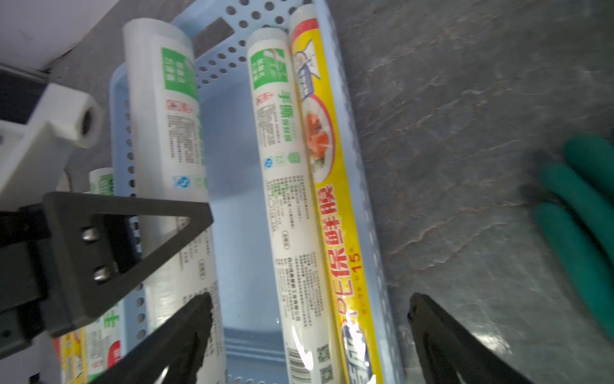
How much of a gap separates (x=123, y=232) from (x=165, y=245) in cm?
2.2

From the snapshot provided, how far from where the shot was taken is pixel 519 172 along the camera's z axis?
0.15 m

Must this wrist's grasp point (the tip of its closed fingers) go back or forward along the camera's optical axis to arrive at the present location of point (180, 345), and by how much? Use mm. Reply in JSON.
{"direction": "back", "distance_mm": 17}

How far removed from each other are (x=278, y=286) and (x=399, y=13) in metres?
0.24

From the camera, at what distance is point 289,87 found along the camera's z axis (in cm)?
19.1

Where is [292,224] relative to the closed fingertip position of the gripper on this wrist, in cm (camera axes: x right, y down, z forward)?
(-1.3, -2.3, 7.9)

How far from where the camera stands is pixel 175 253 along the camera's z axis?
0.445 ft

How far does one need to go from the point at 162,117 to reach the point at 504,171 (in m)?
0.25

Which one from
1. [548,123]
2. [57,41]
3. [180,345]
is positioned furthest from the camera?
[57,41]

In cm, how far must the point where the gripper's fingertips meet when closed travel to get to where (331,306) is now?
8.9

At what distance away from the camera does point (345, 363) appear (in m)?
0.16

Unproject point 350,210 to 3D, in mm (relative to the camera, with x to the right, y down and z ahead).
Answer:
(33, 16, 162)

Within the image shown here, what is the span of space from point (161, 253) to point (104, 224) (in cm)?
3.1

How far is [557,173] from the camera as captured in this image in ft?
0.42

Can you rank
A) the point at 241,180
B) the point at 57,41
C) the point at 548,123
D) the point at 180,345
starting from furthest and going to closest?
1. the point at 57,41
2. the point at 241,180
3. the point at 548,123
4. the point at 180,345

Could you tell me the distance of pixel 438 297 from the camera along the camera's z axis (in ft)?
0.55

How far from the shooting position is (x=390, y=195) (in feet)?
0.61

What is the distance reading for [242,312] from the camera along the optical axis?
246mm

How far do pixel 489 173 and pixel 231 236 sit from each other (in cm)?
25.5

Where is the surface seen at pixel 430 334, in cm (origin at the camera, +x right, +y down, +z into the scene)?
(4.6, 5.1, 8.1)

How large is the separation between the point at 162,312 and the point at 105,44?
1.780 ft

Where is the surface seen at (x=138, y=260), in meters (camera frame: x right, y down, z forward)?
(-0.095, 0.038, 0.121)

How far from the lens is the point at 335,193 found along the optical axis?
6.48 inches

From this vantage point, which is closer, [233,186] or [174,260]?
[174,260]

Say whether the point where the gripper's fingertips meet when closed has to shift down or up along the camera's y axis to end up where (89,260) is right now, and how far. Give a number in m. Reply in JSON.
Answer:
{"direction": "up", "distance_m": 0.019}

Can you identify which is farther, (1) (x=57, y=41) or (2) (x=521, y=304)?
(1) (x=57, y=41)
